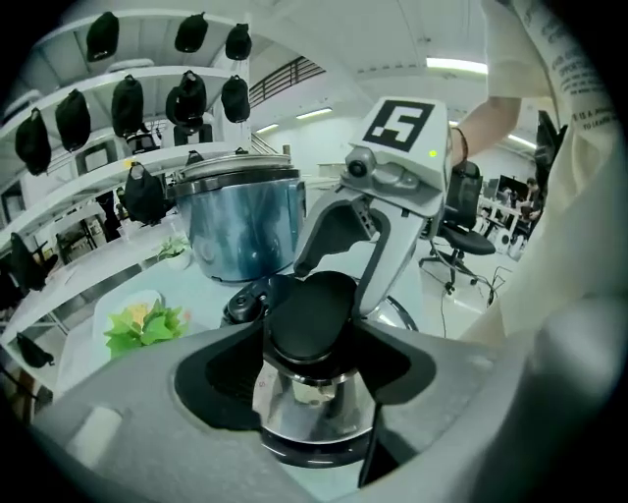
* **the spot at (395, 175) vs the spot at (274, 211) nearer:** the spot at (395, 175)
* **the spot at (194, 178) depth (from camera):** 17 cm
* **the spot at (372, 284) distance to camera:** 12 cm
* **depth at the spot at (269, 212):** 22 cm
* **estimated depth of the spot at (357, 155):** 13 cm
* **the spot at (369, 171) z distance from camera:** 13 cm
